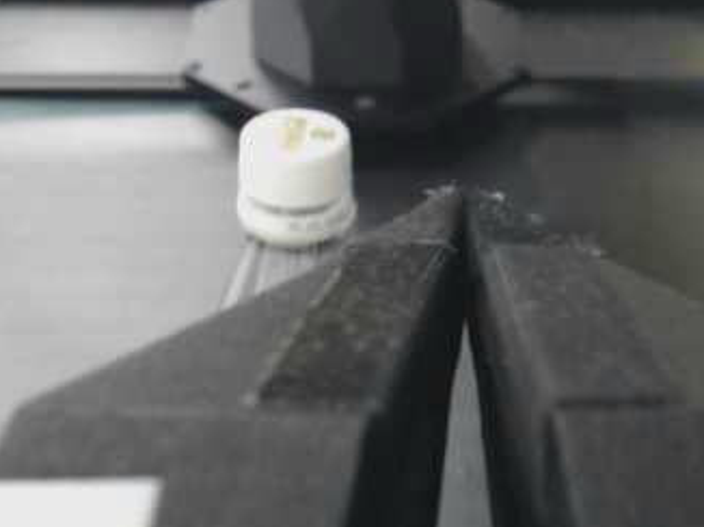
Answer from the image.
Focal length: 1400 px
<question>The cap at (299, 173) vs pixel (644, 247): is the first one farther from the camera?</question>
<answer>no</answer>
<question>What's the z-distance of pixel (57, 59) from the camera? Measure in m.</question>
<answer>0.93</answer>
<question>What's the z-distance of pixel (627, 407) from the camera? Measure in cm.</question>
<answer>9</answer>
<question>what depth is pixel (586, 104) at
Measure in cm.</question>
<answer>87</answer>
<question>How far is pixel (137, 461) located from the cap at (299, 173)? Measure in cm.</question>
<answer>30</answer>
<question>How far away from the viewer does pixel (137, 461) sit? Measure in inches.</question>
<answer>3</answer>
